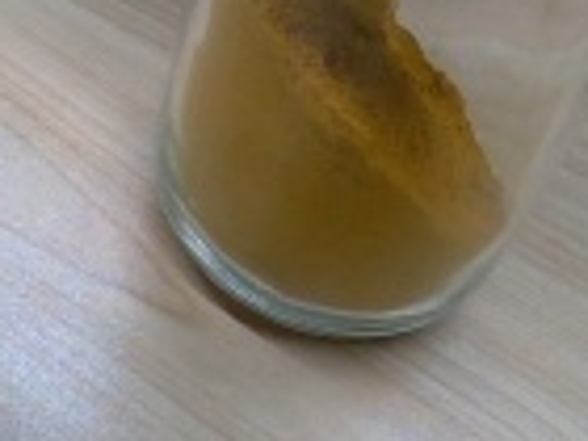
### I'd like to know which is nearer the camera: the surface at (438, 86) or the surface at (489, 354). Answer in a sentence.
The closer one is the surface at (438, 86).

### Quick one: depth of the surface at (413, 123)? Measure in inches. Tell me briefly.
Around 3.2 inches.

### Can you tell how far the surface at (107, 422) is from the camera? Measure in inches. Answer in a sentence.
Its depth is about 3.6 inches.

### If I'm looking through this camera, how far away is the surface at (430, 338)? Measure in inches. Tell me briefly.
Around 4.4 inches.

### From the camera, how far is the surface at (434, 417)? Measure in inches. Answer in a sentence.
The depth is 4.1 inches.

